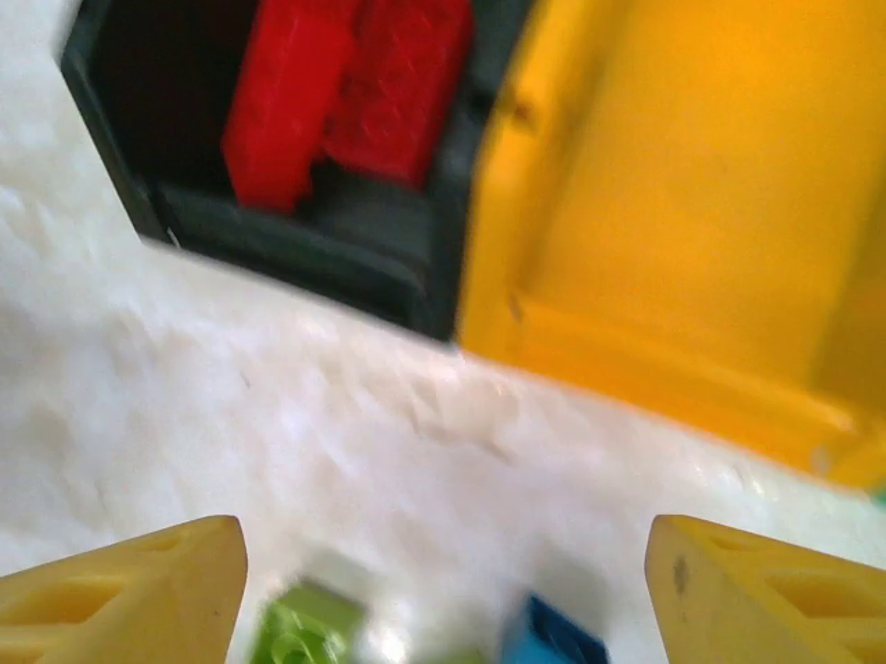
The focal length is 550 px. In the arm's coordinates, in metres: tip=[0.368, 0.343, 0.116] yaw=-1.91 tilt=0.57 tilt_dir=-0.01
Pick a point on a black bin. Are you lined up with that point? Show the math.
Black bin: at (277, 235)
Going straight down, the gripper lands at: (503, 460)
Offset right in the picture ≈ -0.064 m
Offset up in the picture ≈ 0.073 m
Picture right, in the arm's axes = (cos(yaw), sin(yaw)) = (cos(-1.91), sin(-1.91)) = (-0.333, -0.943)
Picture up, in the arm's axes = (-sin(yaw), cos(yaw)) = (0.943, -0.333)
Move = offset right * picture right + offset up * picture up = -0.064 * (-0.333, -0.943) + 0.073 * (0.943, -0.333) = (0.090, 0.036) m
Target = tip + move = (0.368, 0.343) + (0.090, 0.036) = (0.458, 0.379) m
Distance to move = sqrt(0.090^2 + 0.036^2) = 0.097 m
Lined up (within 0.02 m)? 0.097 >= 0.02, so no
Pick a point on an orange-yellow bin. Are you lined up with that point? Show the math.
Orange-yellow bin: at (665, 208)
Going straight down, the gripper lands at: (503, 460)
Offset right in the picture ≈ 0.056 m
Offset up in the picture ≈ 0.087 m
Picture right, in the arm's axes = (cos(yaw), sin(yaw)) = (cos(-1.91), sin(-1.91)) = (-0.333, -0.943)
Picture up, in the arm's axes = (-sin(yaw), cos(yaw)) = (0.943, -0.333)
Move = offset right * picture right + offset up * picture up = 0.056 * (-0.333, -0.943) + 0.087 * (0.943, -0.333) = (0.063, -0.082) m
Target = tip + move = (0.368, 0.343) + (0.063, -0.082) = (0.431, 0.261) m
Distance to move = sqrt(0.063^2 + (-0.082)^2) = 0.103 m
Lined up (within 0.02 m)? 0.103 >= 0.02, so no
